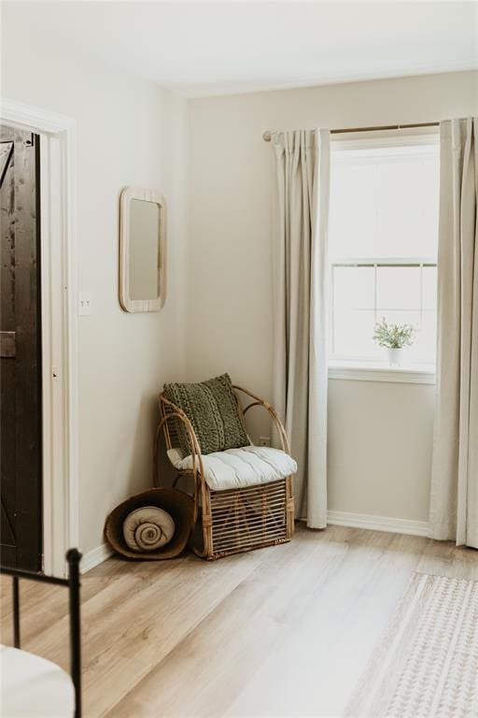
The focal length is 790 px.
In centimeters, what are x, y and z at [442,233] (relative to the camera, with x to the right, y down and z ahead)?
(109, -67, 423)

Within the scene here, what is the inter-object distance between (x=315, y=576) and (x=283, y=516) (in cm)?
53

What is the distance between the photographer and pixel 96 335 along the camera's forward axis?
4016mm

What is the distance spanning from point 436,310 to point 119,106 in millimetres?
2025

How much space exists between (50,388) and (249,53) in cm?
195

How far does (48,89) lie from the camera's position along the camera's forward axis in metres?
3.59

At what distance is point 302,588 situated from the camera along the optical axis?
147 inches

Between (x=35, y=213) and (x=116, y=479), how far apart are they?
146 cm

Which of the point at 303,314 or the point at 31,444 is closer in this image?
the point at 31,444

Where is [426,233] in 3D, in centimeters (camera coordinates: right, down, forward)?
(107, -72, 454)

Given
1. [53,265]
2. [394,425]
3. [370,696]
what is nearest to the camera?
[370,696]

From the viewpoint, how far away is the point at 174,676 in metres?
2.89

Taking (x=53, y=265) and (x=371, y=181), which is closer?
(x=53, y=265)

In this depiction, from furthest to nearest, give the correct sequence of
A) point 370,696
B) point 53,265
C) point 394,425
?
1. point 394,425
2. point 53,265
3. point 370,696

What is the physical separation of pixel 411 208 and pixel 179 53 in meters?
1.56

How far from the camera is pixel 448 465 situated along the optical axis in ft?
14.0

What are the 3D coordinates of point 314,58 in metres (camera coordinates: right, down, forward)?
(0.39, -1.55, 4.09)

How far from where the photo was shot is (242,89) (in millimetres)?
4633

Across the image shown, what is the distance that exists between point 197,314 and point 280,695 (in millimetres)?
2631

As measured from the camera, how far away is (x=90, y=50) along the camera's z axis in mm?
3889

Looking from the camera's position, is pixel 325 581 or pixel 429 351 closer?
pixel 325 581

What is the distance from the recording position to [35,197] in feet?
12.2

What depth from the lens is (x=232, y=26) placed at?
358 centimetres
